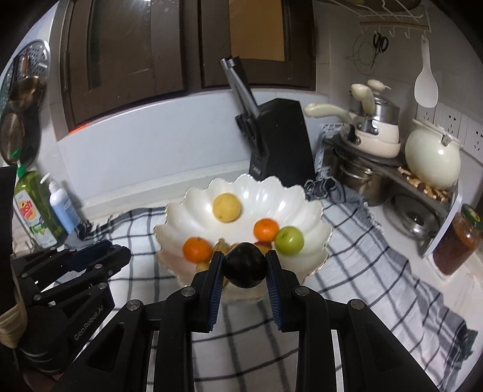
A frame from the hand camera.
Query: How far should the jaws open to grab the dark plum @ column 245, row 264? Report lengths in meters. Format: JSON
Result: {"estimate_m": 0.028}
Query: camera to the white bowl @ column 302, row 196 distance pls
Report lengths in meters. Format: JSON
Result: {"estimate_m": 0.353}
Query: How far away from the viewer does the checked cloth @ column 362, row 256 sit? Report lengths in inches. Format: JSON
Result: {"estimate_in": 11.4}
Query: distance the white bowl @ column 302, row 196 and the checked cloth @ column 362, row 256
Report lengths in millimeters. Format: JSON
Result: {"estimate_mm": 170}
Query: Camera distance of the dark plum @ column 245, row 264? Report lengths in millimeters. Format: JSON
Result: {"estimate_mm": 107}
